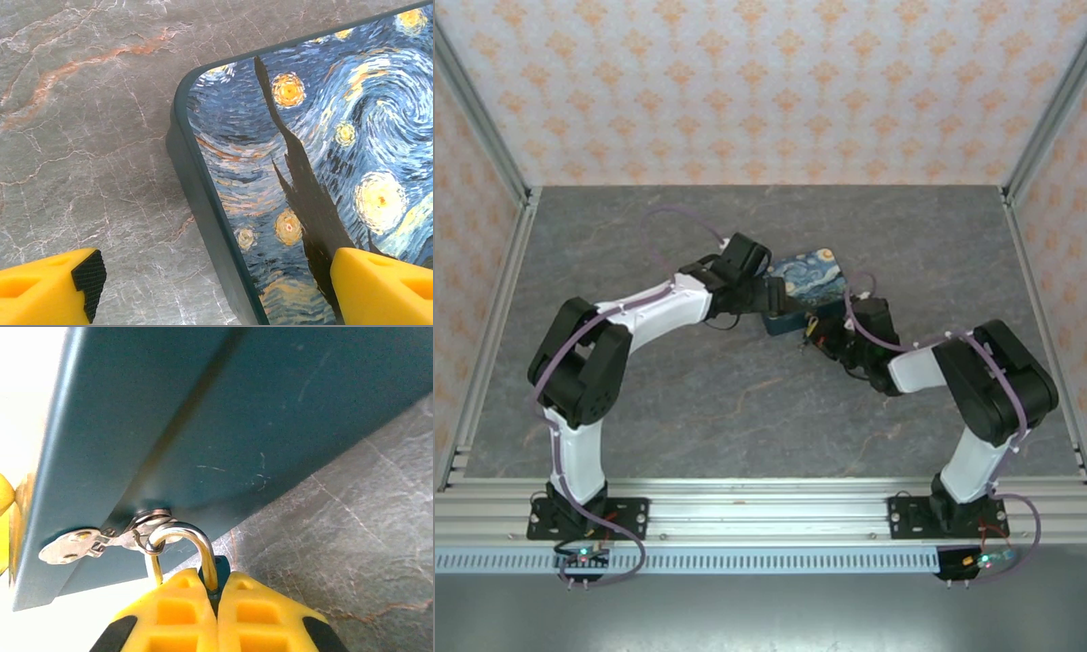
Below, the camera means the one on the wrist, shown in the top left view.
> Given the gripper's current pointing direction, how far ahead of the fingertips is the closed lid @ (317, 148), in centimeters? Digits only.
1.7
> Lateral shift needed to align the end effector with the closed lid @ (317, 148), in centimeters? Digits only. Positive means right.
3.5
